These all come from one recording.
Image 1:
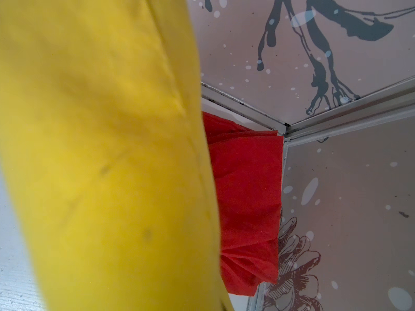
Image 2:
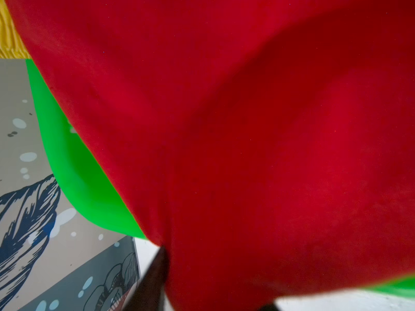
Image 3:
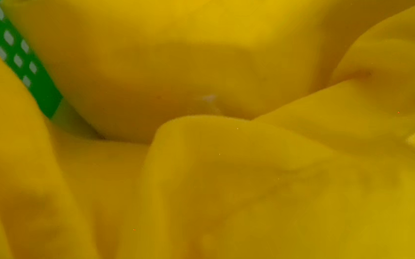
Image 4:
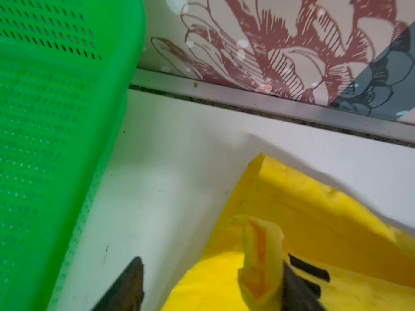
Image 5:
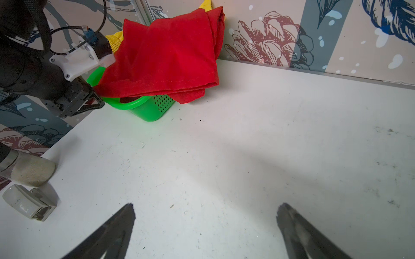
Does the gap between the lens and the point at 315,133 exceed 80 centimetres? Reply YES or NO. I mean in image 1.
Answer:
NO
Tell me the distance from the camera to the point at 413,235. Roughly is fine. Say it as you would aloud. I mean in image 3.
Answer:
ten centimetres
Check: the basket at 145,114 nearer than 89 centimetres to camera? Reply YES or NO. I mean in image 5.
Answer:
YES
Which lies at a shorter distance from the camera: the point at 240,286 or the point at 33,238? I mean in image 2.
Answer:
the point at 240,286
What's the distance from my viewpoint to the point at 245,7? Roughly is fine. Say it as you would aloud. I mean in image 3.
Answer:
twelve centimetres
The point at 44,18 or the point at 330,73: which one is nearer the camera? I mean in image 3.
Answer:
the point at 44,18
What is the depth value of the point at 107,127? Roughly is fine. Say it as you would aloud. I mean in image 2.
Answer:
ten centimetres
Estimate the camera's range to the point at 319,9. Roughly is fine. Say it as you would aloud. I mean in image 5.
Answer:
thirty-two centimetres
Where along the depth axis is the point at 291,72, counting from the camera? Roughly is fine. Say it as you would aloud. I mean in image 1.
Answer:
thirty-five centimetres
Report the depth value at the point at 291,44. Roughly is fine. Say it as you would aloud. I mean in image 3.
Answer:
thirteen centimetres
